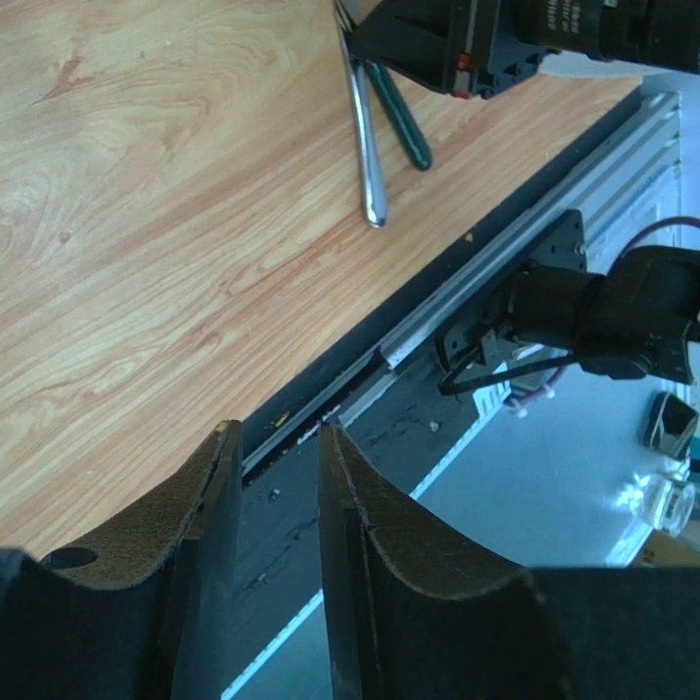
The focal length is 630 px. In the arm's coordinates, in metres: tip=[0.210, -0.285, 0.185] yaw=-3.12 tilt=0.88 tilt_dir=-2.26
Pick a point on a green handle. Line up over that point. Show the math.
Green handle: at (413, 142)
Going straight down, the gripper lands at: (36, 319)
Offset right in the image ≈ 0.242 m
Offset up in the image ≈ 0.089 m
Image right, in the arm's axes = (cos(yaw), sin(yaw)) = (cos(-3.12), sin(-3.12)) = (-1.000, -0.022)
Image up, in the arm's axes = (-sin(yaw), cos(yaw)) = (0.022, -1.000)
Move = offset right × image right + offset up × image up = 0.242 × (-1.000, -0.022) + 0.089 × (0.022, -1.000) = (-0.240, -0.094) m
Goal = tip + move = (0.210, -0.285) + (-0.240, -0.094) = (-0.030, -0.379) m
Length of the move = √((-0.240)² + (-0.094)²) = 0.258 m
Lined up to begin with (within 0.02 m)? 0.258 ≥ 0.02, so no
